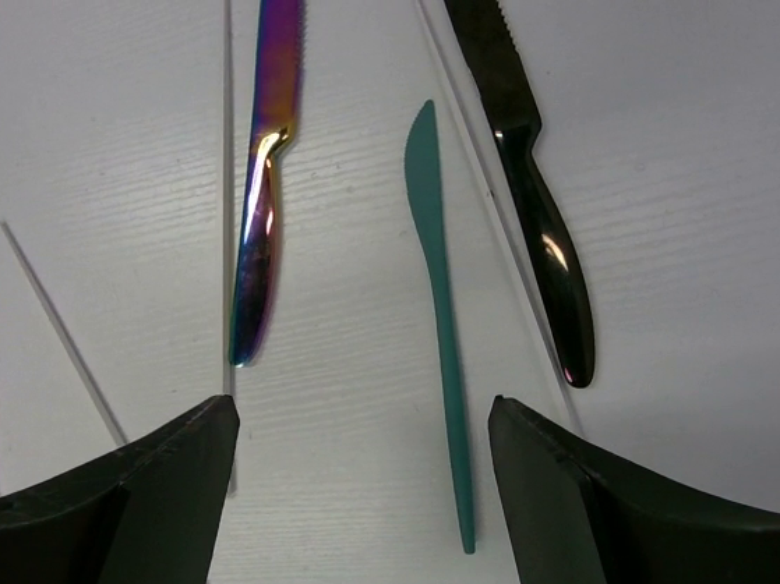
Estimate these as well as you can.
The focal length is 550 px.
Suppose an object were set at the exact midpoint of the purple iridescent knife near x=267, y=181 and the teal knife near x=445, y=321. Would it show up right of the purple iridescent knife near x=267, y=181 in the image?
Yes.
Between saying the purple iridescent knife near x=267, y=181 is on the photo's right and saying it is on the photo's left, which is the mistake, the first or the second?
The first.
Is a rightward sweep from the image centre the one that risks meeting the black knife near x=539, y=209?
Yes.
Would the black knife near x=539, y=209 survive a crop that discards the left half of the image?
Yes.
